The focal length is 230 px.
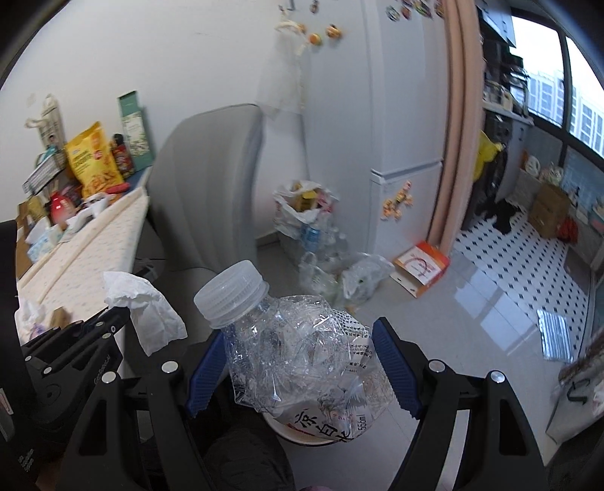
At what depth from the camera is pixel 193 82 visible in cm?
69.3

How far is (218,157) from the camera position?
17.65 inches

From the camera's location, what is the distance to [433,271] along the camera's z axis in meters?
1.008

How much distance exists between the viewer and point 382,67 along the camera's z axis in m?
0.483

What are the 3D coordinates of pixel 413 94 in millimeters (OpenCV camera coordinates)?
(390, -574, 590)

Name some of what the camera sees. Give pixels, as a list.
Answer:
- round bin [302,434]
- crushed clear plastic bottle [298,355]

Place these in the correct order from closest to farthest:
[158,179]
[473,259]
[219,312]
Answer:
[219,312], [158,179], [473,259]

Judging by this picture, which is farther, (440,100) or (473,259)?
(473,259)

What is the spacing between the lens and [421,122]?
2.248 ft

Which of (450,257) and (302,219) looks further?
(450,257)

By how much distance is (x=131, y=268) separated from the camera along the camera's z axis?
0.322 metres

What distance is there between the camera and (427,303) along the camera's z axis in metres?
1.006

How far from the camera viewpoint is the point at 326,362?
0.102 metres

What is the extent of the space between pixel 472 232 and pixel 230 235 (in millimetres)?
1693

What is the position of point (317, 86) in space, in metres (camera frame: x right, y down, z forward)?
(0.064, -0.718, 0.768)

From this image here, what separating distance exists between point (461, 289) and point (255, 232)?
1225 millimetres

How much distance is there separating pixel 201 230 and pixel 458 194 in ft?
3.532

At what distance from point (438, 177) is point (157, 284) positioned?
1.269 meters
